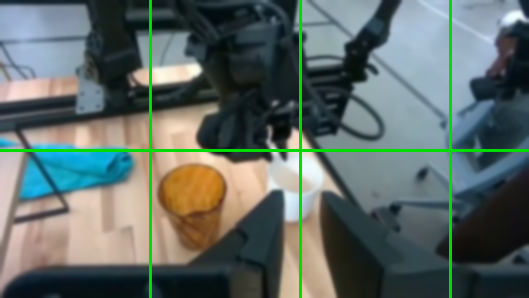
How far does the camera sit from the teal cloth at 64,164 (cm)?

About 52.9 centimeters

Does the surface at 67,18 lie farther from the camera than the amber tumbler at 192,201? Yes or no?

Yes

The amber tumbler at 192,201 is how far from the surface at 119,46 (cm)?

About 32.4 centimeters

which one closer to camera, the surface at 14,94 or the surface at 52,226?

The surface at 52,226

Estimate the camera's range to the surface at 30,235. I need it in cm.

About 45.4 centimeters

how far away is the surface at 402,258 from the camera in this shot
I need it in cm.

About 5.9 centimeters

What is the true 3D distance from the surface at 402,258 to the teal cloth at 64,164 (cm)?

About 60.1 centimeters

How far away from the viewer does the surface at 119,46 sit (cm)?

About 56.2 centimeters

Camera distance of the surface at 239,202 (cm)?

About 53.1 centimeters

